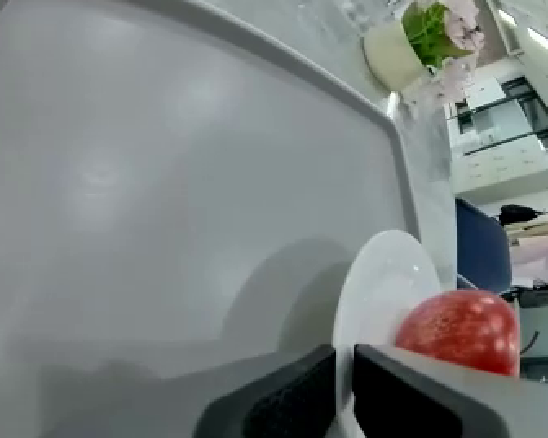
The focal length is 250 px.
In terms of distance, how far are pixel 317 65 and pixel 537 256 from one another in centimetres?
352.1

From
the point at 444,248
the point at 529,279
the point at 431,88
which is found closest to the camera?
the point at 431,88

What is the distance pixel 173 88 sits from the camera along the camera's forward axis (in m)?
0.138

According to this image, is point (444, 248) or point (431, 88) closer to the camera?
point (431, 88)

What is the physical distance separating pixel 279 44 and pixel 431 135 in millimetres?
492

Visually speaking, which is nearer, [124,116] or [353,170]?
[124,116]

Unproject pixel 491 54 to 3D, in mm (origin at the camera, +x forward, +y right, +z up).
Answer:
(3645, 4767, 4063)

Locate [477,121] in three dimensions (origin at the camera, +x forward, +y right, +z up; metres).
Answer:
(3.689, 3.984, 2.106)

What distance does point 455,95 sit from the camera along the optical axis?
1.043ft

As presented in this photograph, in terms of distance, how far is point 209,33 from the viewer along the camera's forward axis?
15.7 centimetres

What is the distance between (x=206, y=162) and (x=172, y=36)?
0.090 meters

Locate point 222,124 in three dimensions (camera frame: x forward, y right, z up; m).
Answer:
(0.153, -0.033, 0.058)

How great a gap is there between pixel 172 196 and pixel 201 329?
67mm

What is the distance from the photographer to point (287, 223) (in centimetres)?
16.6

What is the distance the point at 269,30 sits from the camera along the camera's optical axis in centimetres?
22.1

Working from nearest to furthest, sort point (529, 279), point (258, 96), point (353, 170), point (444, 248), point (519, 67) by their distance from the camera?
point (258, 96) → point (353, 170) → point (444, 248) → point (529, 279) → point (519, 67)

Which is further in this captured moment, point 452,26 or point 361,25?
point 361,25

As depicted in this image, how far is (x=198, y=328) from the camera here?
0.385 feet

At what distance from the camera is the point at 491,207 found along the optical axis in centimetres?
281.6

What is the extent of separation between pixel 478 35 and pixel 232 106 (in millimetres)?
428

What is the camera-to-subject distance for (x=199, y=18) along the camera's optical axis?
14.7 centimetres

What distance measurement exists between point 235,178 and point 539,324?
3.835 meters

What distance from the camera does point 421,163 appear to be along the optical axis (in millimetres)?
400
